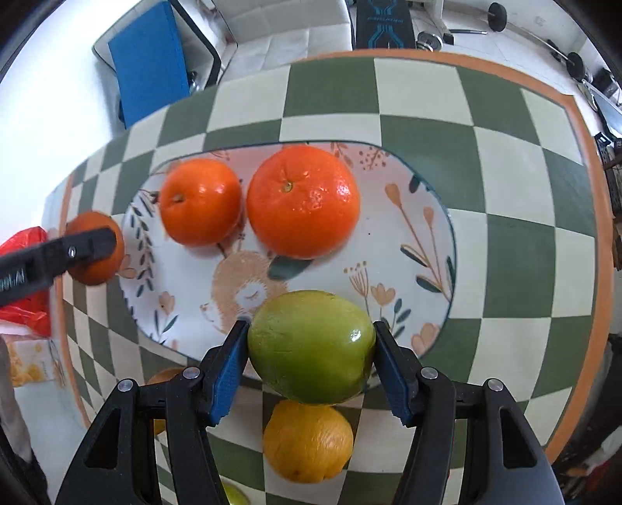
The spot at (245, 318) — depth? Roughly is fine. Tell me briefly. 17 centimeters.
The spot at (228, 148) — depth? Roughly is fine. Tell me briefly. 16 centimeters.
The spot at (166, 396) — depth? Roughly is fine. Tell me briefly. 6 centimeters.
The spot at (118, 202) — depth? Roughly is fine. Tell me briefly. 23 centimeters.
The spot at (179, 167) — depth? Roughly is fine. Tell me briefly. 13 centimeters.
